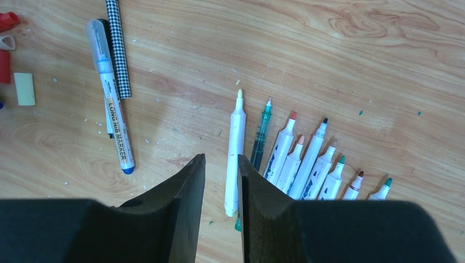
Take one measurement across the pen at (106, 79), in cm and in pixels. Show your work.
Actual span: about 13.4 cm
Edge pixels: (92, 20), (130, 173)
Apparent span = sqrt((130 - 92)^2 + (173 - 20)^2) = 158 px
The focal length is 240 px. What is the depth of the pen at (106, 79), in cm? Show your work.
Depth = focal length * actual span / apparent span = 240 * 13.4 / 158 = 20.4 cm
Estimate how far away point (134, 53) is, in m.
0.212
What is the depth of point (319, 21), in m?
0.191
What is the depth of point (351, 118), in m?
0.198
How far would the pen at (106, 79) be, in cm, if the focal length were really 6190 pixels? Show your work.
Depth = focal length * actual span / apparent span = 6190 * 13.4 / 158 = 525.0 cm
